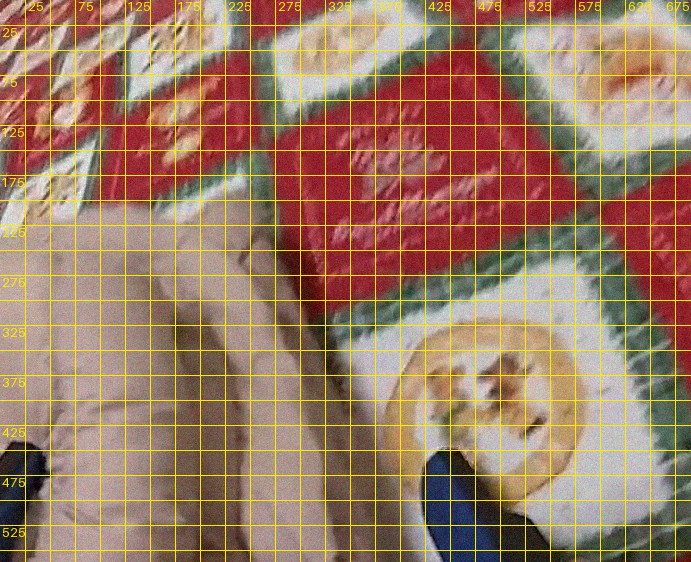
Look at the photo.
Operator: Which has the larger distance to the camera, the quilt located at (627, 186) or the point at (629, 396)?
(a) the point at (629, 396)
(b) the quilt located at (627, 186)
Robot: b
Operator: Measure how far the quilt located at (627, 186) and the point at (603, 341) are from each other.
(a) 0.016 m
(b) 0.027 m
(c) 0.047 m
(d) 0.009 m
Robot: c
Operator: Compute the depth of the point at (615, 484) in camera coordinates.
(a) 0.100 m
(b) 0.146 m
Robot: a
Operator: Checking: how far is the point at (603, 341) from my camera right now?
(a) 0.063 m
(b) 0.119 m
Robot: b
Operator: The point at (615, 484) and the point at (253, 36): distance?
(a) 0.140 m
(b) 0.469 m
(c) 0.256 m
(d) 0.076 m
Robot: c
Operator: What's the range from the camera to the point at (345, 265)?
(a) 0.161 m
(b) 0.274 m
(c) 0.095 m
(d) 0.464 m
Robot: a
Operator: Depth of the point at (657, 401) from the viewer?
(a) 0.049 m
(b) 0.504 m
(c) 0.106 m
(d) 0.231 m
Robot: c
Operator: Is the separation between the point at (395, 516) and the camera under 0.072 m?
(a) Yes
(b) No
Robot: b
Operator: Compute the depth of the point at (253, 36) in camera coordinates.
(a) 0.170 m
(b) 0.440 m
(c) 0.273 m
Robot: c
